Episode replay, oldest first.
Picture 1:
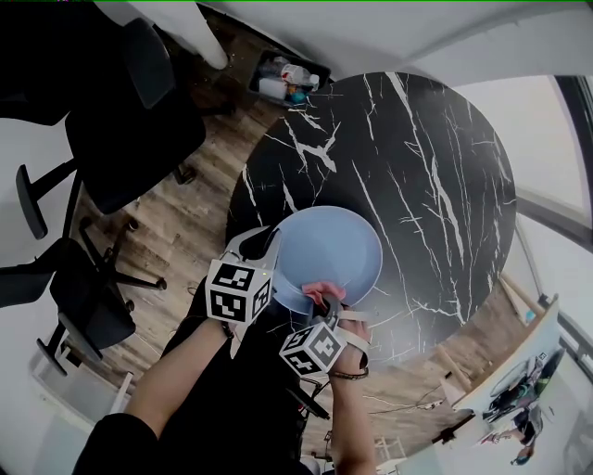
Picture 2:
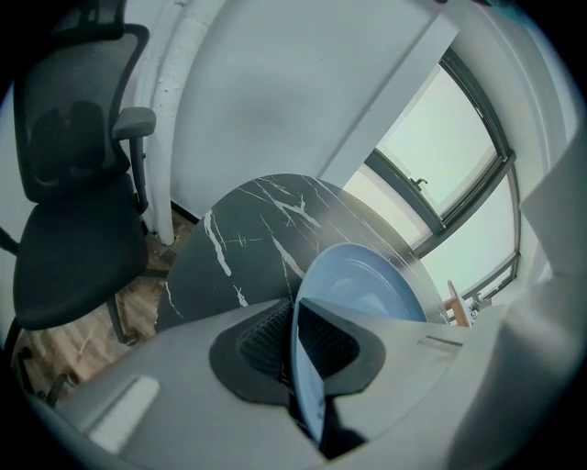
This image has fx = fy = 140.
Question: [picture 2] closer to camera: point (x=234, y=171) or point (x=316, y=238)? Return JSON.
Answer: {"result": "point (x=316, y=238)"}

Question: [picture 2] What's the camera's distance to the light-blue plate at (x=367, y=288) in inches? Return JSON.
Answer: {"result_in": 6.6}

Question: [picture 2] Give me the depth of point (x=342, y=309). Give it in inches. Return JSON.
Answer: {"result_in": 3.4}

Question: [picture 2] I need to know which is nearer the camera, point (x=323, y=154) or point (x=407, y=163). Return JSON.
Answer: {"result": "point (x=323, y=154)"}

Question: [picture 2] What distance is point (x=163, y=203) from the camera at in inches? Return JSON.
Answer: {"result_in": 19.1}

